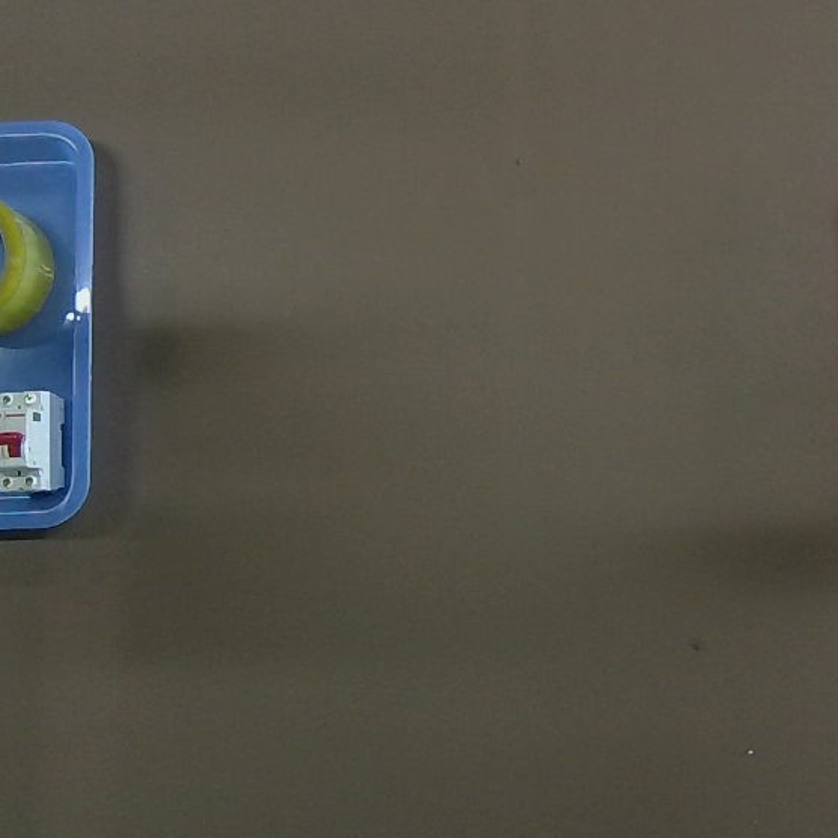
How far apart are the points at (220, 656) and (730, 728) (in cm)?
41.6
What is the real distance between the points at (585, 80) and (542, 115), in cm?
4.8
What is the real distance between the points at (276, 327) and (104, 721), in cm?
34.4
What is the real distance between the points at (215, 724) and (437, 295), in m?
0.392
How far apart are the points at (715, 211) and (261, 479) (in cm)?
44.2
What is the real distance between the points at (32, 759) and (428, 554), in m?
0.349
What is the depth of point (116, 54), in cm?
88.6
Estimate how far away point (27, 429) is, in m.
0.779
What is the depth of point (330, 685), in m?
0.835
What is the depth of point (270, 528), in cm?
84.6
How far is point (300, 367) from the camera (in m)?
0.860
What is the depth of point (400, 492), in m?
0.848
